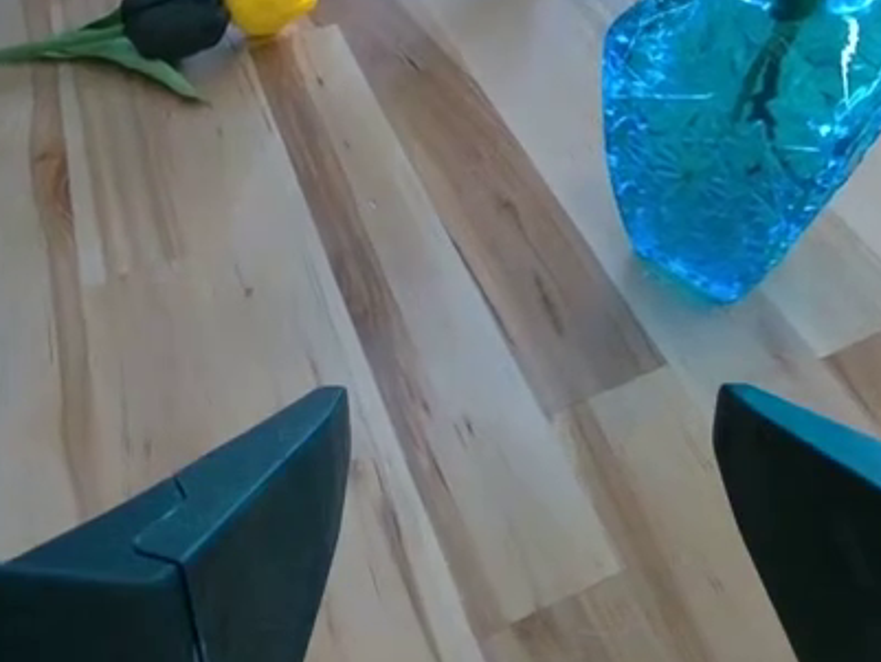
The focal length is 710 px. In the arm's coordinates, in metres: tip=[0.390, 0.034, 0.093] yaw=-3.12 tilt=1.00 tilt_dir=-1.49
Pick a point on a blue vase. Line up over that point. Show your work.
Blue vase: pixel (770, 106)
Spot straight below the gripper: (551, 590)
Error right in the picture ≈ 0.057 m
Error up in the picture ≈ 0.086 m
Picture right, in the arm's axes = (cos(yaw), sin(yaw)) = (cos(-3.12), sin(-3.12)) = (-1.000, -0.022)
Picture up, in the arm's axes = (-sin(yaw), cos(yaw)) = (0.022, -1.000)
Move = error right * picture right + error up * picture up = 0.057 * (-1.000, -0.022) + 0.086 * (0.022, -1.000) = (-0.055, -0.087) m
New position = tip + move = (0.390, 0.034) + (-0.055, -0.087) = (0.335, -0.053) m
Length of the move = sqrt((-0.055)^2 + (-0.087)^2) = 0.103 m
Lined up before the move (within 0.02 m)? 0.103 >= 0.02, so no
